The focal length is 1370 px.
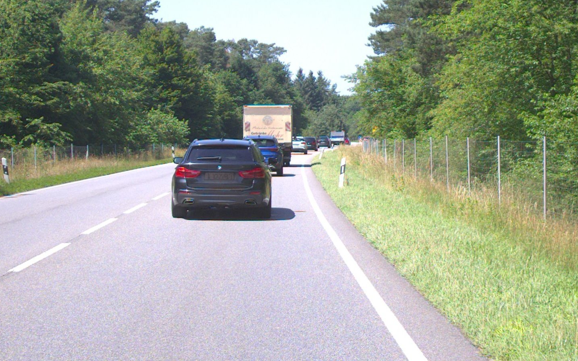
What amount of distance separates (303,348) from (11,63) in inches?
2645

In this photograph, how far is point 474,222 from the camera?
23.9 metres

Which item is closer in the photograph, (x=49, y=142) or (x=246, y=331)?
(x=246, y=331)

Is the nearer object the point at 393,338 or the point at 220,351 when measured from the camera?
the point at 220,351

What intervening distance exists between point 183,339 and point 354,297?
3105 mm

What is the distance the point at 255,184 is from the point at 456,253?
26.8 ft

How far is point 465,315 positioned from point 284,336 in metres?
1.85

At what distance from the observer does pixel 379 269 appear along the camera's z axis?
15.9 meters

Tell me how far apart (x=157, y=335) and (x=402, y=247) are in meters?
8.00

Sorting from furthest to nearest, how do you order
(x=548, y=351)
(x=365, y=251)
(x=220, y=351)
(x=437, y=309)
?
(x=365, y=251) → (x=437, y=309) → (x=220, y=351) → (x=548, y=351)

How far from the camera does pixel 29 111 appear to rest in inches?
2939

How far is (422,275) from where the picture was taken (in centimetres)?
1489

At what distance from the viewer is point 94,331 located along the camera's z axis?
10.7 meters

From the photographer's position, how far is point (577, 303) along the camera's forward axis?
11899 mm

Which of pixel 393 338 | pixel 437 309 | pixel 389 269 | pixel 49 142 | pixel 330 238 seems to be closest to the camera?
pixel 393 338

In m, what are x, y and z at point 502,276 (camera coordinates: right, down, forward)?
(2.13, 0.95, 13.79)

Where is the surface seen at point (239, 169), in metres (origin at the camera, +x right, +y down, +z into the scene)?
(-0.88, -0.19, 24.33)

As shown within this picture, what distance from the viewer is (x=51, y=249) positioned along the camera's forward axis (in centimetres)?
1842

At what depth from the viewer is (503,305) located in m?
11.3

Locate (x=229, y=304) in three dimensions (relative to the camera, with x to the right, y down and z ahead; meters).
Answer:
(-0.55, 1.12, 12.54)

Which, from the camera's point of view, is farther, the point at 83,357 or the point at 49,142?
the point at 49,142

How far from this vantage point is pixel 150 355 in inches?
378

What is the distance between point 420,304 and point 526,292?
37.8 inches
